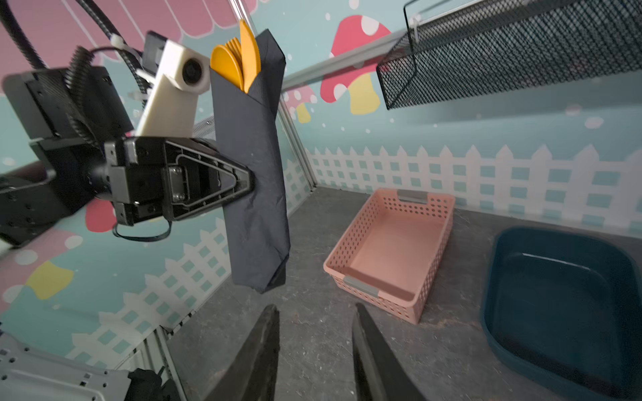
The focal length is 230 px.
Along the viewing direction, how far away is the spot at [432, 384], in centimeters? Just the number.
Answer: 36.0
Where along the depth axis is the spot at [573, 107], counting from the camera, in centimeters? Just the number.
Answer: 40.0
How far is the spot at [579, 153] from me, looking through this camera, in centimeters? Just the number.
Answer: 42.8
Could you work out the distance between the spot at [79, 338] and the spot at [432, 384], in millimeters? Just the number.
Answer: 814
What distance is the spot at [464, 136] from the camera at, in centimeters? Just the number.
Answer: 54.1
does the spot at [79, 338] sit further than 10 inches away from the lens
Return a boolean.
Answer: true
